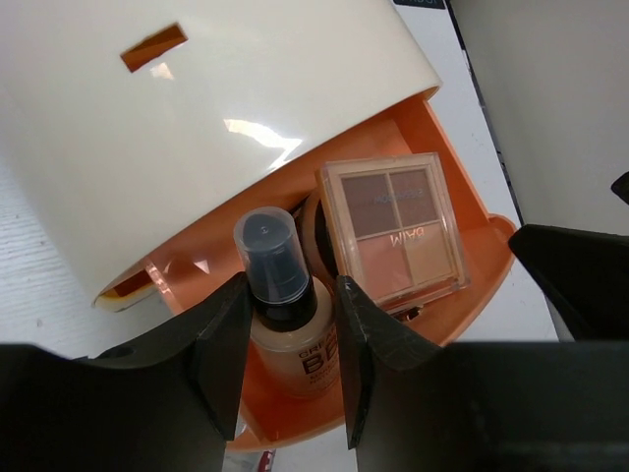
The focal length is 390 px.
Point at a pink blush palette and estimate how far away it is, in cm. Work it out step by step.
Position in the image: (393, 231)
Edges: (375, 158), (411, 307)
Size in pixels = sqrt((411 - 375)**2 + (307 - 158)**2) = 153 px
Real size ~ 6.8 cm
Distance from the camera = focal length * real size / size in pixels = 390 * 6.8 / 153 = 17.3 cm
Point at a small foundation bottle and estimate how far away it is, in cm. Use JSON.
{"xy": [285, 339], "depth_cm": 13.2}
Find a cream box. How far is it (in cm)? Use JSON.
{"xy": [197, 128], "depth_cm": 12.9}
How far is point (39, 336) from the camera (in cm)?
29.5
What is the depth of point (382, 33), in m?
0.166
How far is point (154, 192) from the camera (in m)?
0.132
